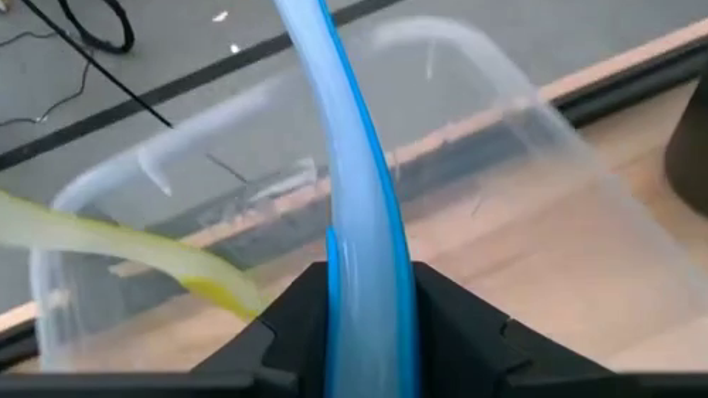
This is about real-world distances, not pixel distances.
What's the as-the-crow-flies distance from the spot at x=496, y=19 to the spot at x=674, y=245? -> around 1.37 metres
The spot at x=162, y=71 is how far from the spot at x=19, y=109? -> around 0.54 metres
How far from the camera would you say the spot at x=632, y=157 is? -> around 0.30 metres
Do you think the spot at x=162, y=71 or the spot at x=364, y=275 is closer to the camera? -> the spot at x=364, y=275
